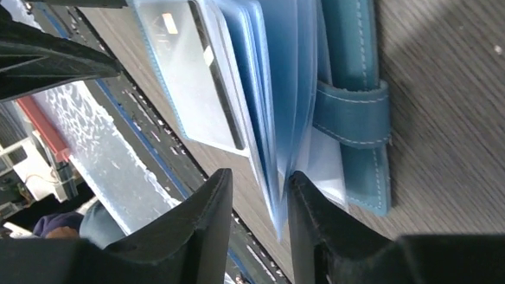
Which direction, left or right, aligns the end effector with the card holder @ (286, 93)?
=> The side of the gripper that the card holder @ (286, 93) is on is the right.
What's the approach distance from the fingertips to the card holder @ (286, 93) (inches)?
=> The axial distance from the jaws to the card holder @ (286, 93) is 0.4 inches.
